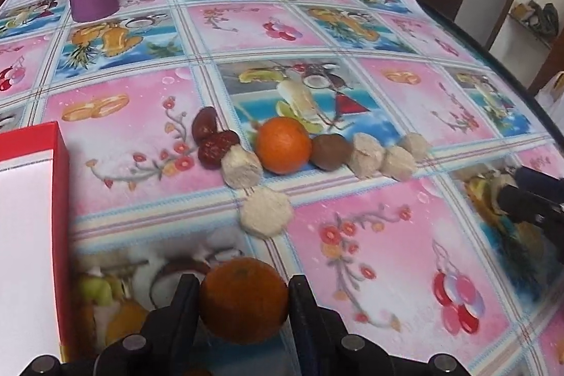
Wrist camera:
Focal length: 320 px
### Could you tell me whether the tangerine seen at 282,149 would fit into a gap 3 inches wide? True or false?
true

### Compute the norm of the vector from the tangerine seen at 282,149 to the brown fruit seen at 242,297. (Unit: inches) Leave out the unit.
4

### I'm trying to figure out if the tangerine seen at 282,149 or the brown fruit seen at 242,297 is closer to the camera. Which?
brown fruit

